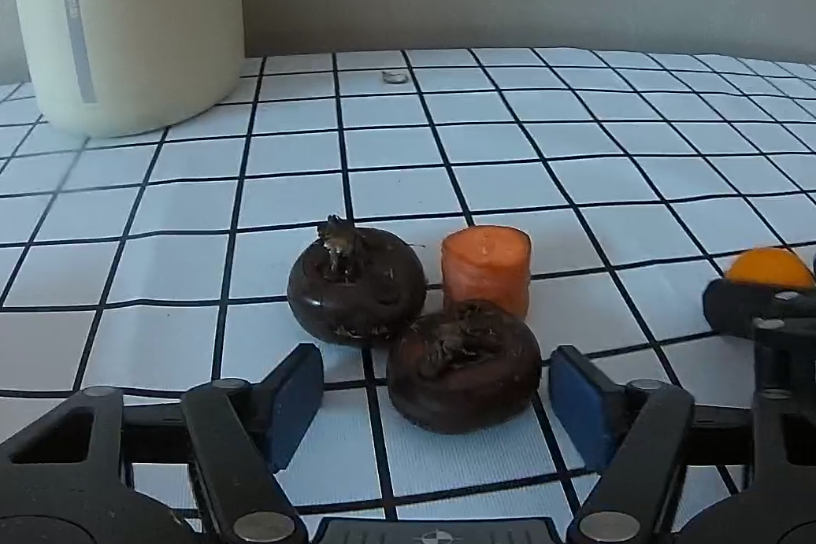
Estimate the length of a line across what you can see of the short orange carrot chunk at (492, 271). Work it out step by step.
Physical size ≈ 2.9 cm
Edge pixels: (441, 269), (530, 273)
Size in the image = √((530 − 441)² + (273 − 269)²) = 89 px
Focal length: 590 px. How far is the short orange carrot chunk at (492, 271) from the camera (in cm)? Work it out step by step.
Depth = focal length × physical size ÷ size in the image = 590 × 2.9 ÷ 89 = 19.2 cm
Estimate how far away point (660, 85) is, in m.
0.382
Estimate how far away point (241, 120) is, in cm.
30.6
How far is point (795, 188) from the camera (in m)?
0.282
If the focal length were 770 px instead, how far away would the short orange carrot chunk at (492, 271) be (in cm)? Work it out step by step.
Depth = focal length × physical size ÷ size in the image = 770 × 2.9 ÷ 89 = 25.1 cm
